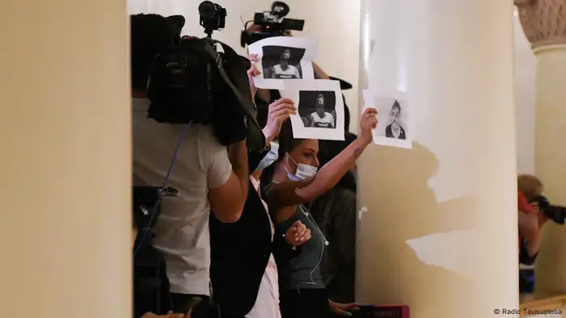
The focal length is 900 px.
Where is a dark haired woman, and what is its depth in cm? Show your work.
Location: (337, 224)
Edge pixels: (335, 140), (340, 302)
Span in pixels = sqrt((340 - 335)^2 + (302 - 140)^2) = 162 px
Physical span: about 73.5 cm
Depth = focal length * physical span / span in pixels = 900 * 73.5 / 162 = 408.3 cm
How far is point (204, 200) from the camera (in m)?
3.091
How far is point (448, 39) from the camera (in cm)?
395.4
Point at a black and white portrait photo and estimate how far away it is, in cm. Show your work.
Location: (283, 60)
Edge pixels: (256, 67), (316, 51)
Span in pixels = sqrt((316 - 256)^2 + (67 - 51)^2) = 62 px
Physical span: about 24.3 cm
Depth = focal length * physical span / span in pixels = 900 * 24.3 / 62 = 352.7 cm
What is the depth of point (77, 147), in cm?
224.1
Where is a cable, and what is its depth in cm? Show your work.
Location: (162, 187)
Edge pixels: (135, 255), (190, 121)
Span in pixels = sqrt((190 - 135)^2 + (255 - 121)^2) = 145 px
Physical span: about 46.6 cm
Depth = focal length * physical span / span in pixels = 900 * 46.6 / 145 = 289.2 cm
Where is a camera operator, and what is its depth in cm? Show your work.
Location: (184, 172)
Edge pixels: (148, 14), (209, 303)
Span in pixels = sqrt((209 - 148)^2 + (303 - 14)^2) = 295 px
Physical span: about 99.5 cm
Depth = focal length * physical span / span in pixels = 900 * 99.5 / 295 = 303.6 cm
